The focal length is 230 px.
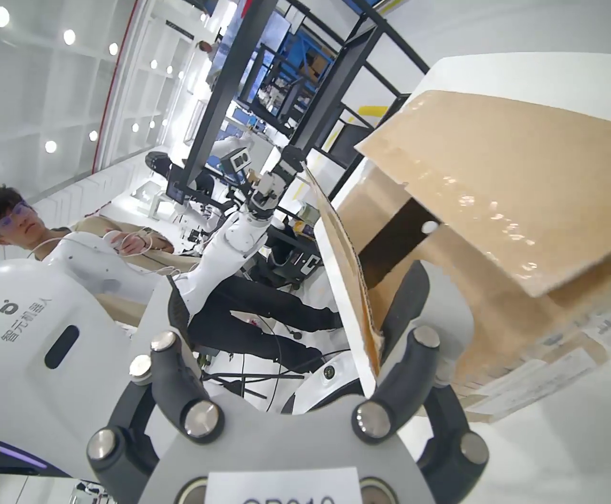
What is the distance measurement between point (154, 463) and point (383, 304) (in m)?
0.203

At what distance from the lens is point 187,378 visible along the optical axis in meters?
0.070

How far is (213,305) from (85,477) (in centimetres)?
66.8

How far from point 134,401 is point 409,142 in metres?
0.322

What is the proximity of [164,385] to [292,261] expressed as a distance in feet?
5.623

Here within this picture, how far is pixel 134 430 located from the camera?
7.1 centimetres

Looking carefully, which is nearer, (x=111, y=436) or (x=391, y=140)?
(x=111, y=436)

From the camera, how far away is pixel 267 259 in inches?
70.98

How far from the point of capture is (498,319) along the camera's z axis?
142mm

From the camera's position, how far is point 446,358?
0.074 metres

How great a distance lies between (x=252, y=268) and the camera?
179.7 cm

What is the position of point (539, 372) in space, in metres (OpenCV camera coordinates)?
(0.178, 0.087, 0.156)

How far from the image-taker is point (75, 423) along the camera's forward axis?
0.963ft

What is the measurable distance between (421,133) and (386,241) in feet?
0.444

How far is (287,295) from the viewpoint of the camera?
1.203 m

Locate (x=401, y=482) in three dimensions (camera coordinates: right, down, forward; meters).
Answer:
(0.024, 0.052, 0.050)

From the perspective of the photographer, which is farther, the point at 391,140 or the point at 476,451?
the point at 391,140

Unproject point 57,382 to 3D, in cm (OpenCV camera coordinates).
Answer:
(-32.9, 17.6, 29.6)

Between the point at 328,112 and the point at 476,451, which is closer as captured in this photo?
the point at 476,451

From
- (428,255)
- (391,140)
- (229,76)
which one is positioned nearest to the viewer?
(428,255)

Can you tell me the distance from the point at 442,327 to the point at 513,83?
54.5 centimetres

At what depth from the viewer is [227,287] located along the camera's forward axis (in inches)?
40.50

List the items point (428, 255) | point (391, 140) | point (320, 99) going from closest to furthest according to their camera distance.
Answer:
point (428, 255) < point (391, 140) < point (320, 99)
